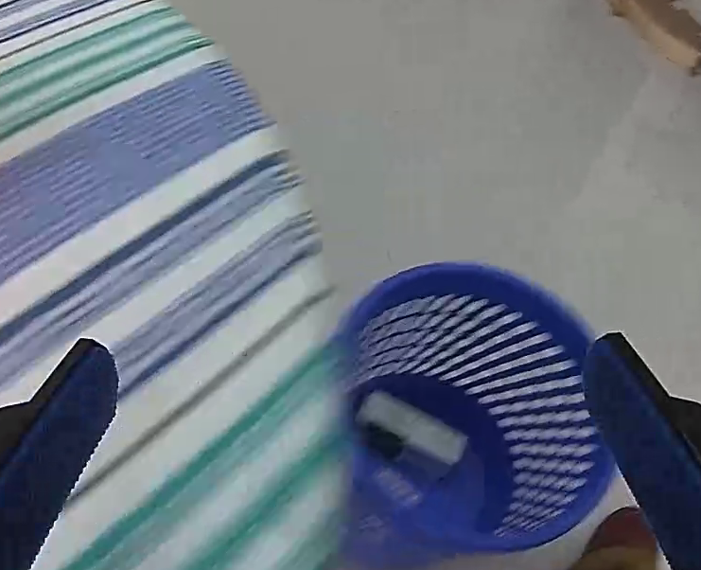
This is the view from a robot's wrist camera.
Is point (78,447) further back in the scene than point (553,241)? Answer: no
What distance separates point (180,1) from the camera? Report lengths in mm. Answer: 1173
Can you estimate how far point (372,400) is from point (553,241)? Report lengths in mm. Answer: 492
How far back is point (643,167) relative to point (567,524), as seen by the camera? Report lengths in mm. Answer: 772
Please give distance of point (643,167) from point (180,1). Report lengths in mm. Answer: 1125
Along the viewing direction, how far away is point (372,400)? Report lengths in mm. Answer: 636
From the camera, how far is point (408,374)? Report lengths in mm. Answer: 635
